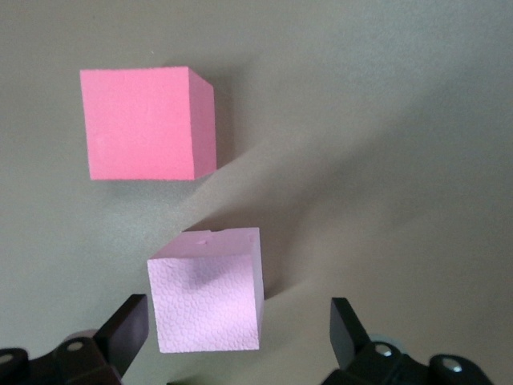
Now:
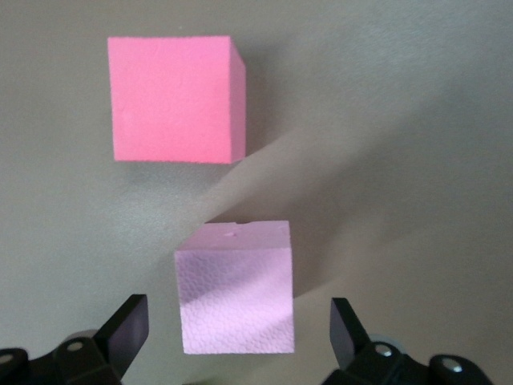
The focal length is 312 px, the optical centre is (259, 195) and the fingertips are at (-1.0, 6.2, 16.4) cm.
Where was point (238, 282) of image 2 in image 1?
[205, 286]
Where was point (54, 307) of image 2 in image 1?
[46, 313]
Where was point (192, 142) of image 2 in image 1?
[159, 162]
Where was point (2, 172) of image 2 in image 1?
out of view
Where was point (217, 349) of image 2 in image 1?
[189, 347]
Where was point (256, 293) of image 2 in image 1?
[222, 296]
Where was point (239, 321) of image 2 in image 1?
[208, 321]
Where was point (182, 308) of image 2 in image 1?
[156, 311]
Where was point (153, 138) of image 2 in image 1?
[124, 159]
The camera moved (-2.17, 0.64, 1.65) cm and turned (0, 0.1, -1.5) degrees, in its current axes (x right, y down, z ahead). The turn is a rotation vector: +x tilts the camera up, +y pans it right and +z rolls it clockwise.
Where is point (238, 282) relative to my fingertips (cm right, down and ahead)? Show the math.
In image 1: (205, 286)
Lens distortion: small
Without the rotation = (205, 286) rotated by (0, -0.1, 1.5) degrees = (202, 285)
Parallax in x = 202 − 238 = -36 px
Pixels from centre = 202 − 259 = -57 px
Depth = (focal length × move right − pixels from centre × move ahead) ÷ parallax = (312 × (-2.17) − (-57) × 1.65) ÷ (-36) = (-677.04 − (-94.05)) ÷ (-36) = -582.99 ÷ (-36) = 16.2 cm
Right of the camera = (x − centre x) × depth ÷ focal length = (238 − 259) × 16.2 ÷ 312 = -1.1 cm
Down from the camera = (y − centre y) × depth ÷ focal length = (282 − 195) × 16.2 ÷ 312 = 4.5 cm
From the fingertips = (right, down, depth) − fingertips = (-1.1, 4.5, 16.2) − (-1.0, 6.2, 16.4) = (-0.1, -1.7, -0.2) cm
If I closed now, would that point be between the fingertips? maybe
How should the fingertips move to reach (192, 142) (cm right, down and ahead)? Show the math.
In image 1: (159, 162)
Lens distortion: small
Without the rotation = (159, 162) rotated by (0, -0.1, 1.5) degrees = (159, 159)
Parallax in x = 159 − 192 = -33 px
Pixels from centre = 159 − 259 = -100 px
Depth = (focal length × move right − pixels from centre × move ahead) ÷ parallax = (312 × (-2.17) − (-100) × 1.65) ÷ (-33) = (-677.04 − (-165)) ÷ (-33) = -512.04 ÷ (-33) = 15.5 cm
Right of the camera = (x − centre x) × depth ÷ focal length = (192 − 259) × 15.5 ÷ 312 = -3.3 cm
Down from the camera = (y − centre y) × depth ÷ focal length = (142 − 195) × 15.5 ÷ 312 = -2.6 cm
From the fingertips = (right, down, depth) − fingertips = (-3.3, -2.6, 15.5) − (-1.0, 6.2, 16.4) = (-2.3, -8.8, -0.9) cm
If I closed now, would that point be between the fingertips? no
